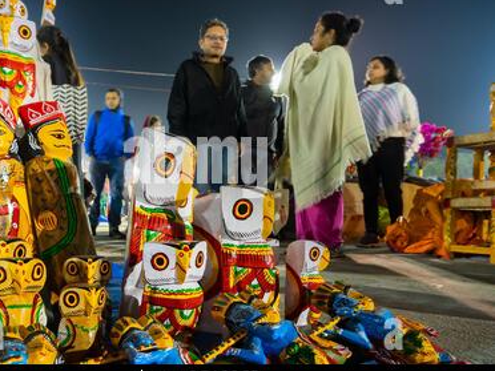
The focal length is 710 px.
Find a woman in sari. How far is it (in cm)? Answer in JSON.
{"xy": [324, 126], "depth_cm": 476.9}
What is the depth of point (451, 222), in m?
5.554
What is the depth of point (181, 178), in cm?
294.2
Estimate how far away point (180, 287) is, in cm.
275.5
